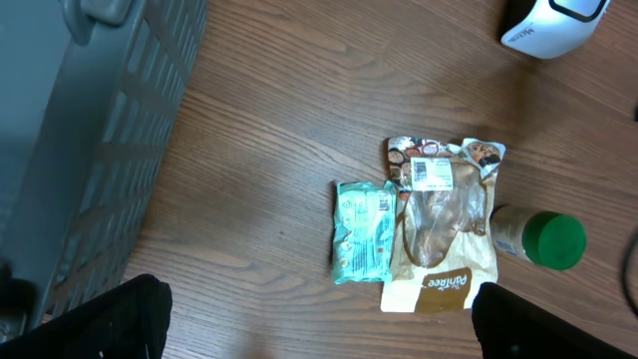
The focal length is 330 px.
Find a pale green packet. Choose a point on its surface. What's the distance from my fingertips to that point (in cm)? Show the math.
Where the fingertips would meet: pixel (316, 295), depth: about 9.5 cm
Pale green packet: pixel (366, 199), depth: about 38.2 cm
Ahead = object depth - fingertip depth = 38.2 - 9.5 = 28.7 cm
Right of the fingertips: about 5.5 cm
Down from the fingertips: about -1.1 cm
Total distance = sqrt(ahead^2 + right^2 + down^2) = sqrt(28.7^2 + 5.5^2 + (-1.1)^2) = 29.2 cm
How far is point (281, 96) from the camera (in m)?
0.379
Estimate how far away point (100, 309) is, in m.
0.070
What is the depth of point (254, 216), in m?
0.381
